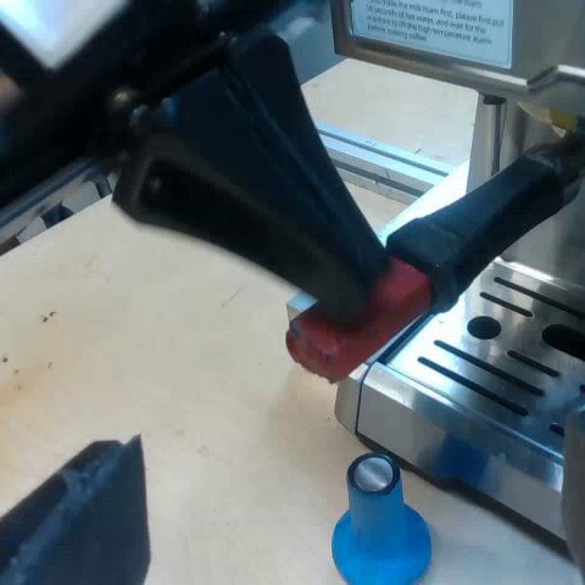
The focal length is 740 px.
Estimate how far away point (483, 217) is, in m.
0.258
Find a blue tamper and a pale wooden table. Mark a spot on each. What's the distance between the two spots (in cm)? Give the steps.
Blue tamper: pixel (378, 524), depth ≈ 34.7 cm
Pale wooden table: pixel (120, 355), depth ≈ 51.8 cm
Offset in the image plane ≈ 18.3 cm
Depth offset = 51.8 - 34.7 = 17.1 cm
Distance = √(offset in the image plane² + depth offset²) = √(18.3² + 17.1²) = 25.0 cm
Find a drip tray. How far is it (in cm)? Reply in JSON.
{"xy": [546, 365], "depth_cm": 39.4}
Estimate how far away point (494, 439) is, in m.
0.365
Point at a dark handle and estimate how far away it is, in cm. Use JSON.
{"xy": [486, 218], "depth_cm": 25.7}
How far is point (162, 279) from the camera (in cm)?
57.7
